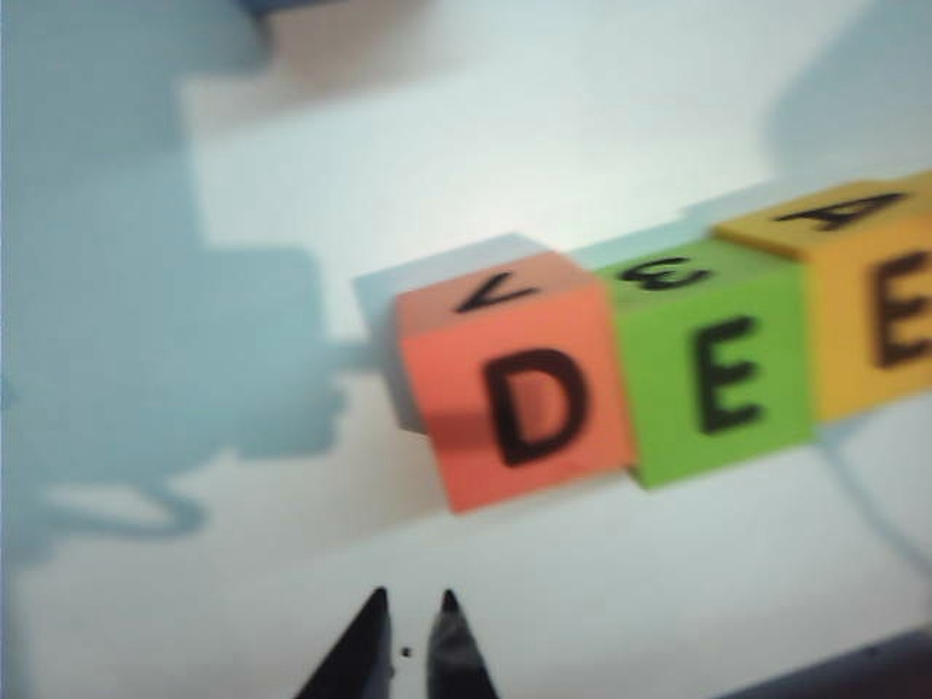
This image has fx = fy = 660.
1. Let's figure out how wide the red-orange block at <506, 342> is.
Close to 49 mm.
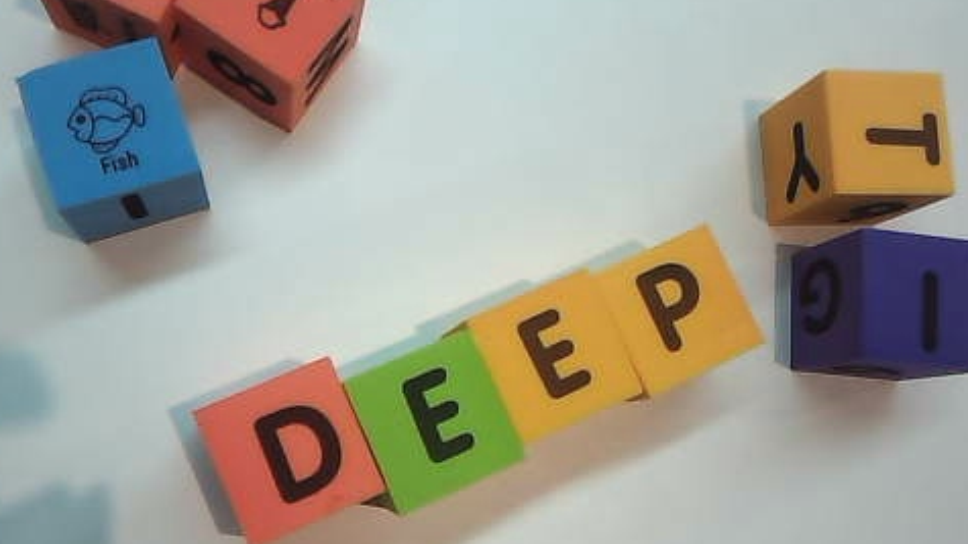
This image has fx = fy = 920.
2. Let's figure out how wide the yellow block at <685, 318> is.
Close to 48 mm.
